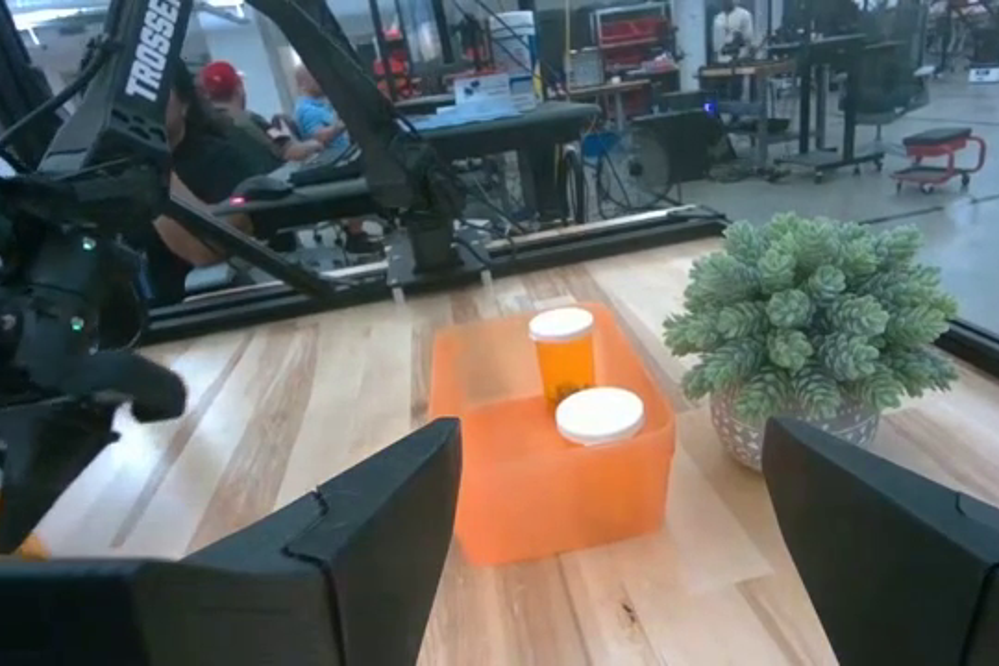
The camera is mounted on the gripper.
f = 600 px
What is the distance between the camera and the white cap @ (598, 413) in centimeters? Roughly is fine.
33 cm.
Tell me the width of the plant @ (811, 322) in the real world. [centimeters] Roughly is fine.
10 cm.
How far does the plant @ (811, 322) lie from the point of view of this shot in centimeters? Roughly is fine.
30 cm.
